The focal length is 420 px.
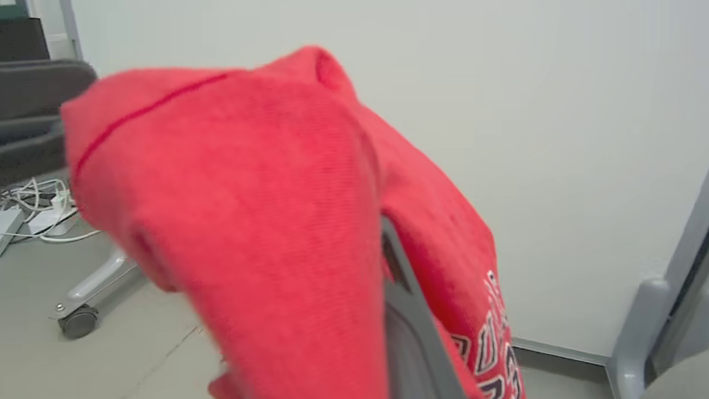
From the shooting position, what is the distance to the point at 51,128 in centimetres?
11.8

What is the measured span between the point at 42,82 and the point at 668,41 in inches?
23.54

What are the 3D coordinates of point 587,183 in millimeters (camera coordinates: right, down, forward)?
(320, -22, 570)

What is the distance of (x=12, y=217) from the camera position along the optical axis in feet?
3.733

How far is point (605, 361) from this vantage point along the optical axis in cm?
68.6

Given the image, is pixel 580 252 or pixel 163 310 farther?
pixel 163 310

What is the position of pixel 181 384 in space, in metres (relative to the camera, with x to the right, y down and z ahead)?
(-0.294, 0.315, 0.707)

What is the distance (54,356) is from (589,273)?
93.0cm

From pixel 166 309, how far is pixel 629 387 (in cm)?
85.4

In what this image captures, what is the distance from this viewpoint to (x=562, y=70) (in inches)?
20.55

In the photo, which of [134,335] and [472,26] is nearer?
[472,26]

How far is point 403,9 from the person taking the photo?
1.803 ft

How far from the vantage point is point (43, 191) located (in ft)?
4.094

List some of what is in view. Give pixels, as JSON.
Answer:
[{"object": "cloth", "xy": [494, 347]}]

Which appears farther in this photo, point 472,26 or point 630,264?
point 630,264

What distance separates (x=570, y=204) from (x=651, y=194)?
102 millimetres

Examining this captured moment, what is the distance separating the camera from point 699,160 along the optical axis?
0.515 m

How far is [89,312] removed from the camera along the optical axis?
0.796 metres
